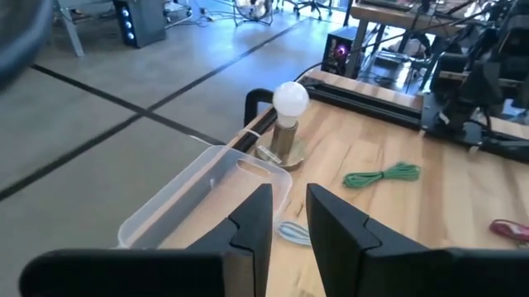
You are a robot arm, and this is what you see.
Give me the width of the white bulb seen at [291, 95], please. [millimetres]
55 millimetres
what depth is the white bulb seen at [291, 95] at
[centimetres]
42.7 centimetres
